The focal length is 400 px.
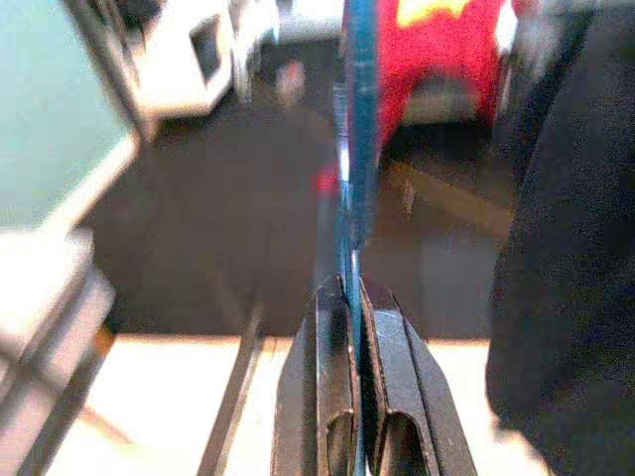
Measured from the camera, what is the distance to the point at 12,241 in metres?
0.845

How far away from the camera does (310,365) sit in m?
0.073

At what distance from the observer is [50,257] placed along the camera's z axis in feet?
2.648

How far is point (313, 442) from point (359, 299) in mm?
31

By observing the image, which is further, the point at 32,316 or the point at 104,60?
the point at 32,316

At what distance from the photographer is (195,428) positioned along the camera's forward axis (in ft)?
2.751

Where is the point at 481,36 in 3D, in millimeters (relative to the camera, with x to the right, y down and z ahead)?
(413, -502, 1011)

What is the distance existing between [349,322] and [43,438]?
1.048 m

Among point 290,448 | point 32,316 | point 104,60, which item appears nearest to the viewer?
point 290,448

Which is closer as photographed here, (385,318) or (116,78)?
(385,318)

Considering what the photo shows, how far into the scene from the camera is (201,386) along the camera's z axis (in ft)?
2.945

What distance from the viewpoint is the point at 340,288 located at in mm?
89

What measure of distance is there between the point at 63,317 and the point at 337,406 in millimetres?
915

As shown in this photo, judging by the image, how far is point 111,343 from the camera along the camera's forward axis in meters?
1.008

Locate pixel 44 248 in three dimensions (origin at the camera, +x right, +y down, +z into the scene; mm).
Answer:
(-569, 30, 823)

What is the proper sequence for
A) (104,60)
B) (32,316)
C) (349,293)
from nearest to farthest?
(349,293) < (104,60) < (32,316)

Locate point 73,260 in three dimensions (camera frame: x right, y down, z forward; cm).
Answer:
(-50.3, 5.4, 81.8)

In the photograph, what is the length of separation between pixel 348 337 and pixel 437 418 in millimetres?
21

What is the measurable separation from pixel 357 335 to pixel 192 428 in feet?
2.941

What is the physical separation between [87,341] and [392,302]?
0.971 m

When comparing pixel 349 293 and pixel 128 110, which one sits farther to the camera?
pixel 128 110

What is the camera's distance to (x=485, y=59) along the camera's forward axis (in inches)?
39.76

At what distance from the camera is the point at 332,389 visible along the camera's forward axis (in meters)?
0.069
